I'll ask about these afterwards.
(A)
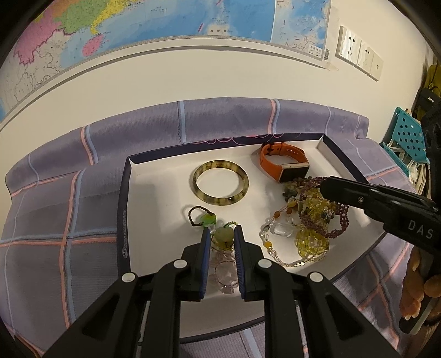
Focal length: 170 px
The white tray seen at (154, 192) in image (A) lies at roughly 177 mm from the camera.
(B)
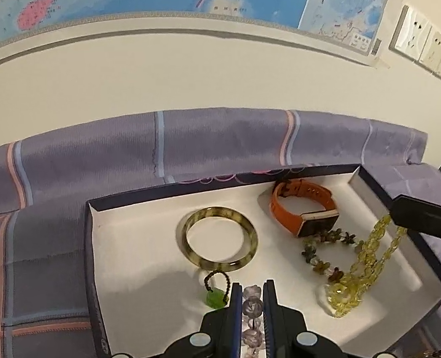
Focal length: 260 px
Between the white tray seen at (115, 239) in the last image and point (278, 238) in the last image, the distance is 141 mm.
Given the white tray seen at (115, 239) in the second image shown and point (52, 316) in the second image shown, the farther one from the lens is the white tray seen at (115, 239) in the second image shown.
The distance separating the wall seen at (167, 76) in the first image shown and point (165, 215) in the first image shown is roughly 207 mm.
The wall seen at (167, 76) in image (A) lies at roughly 206 mm from the camera.
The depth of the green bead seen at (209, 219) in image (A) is 153 mm.
